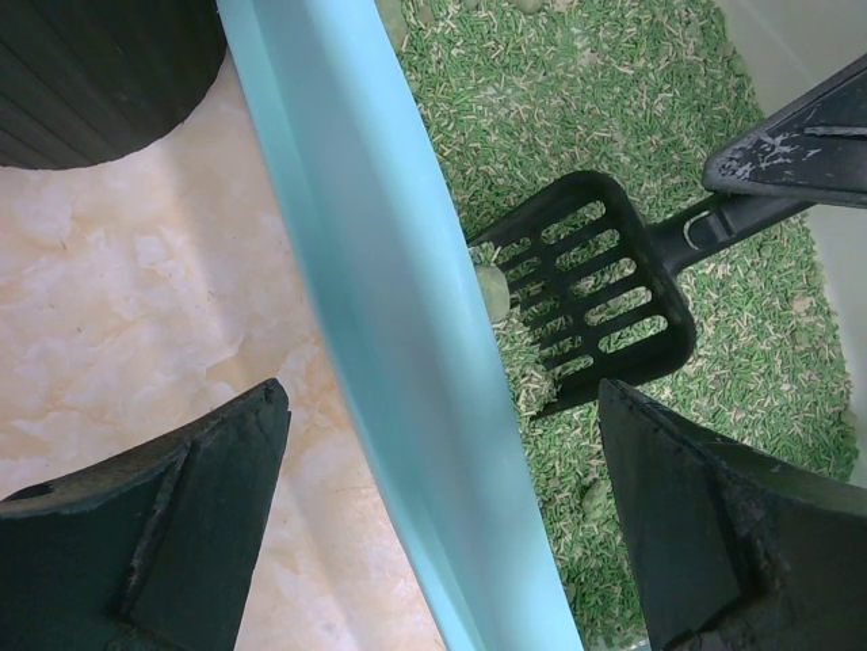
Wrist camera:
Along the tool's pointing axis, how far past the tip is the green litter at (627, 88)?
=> Around 238 mm to go.
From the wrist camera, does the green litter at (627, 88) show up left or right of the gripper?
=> Right!
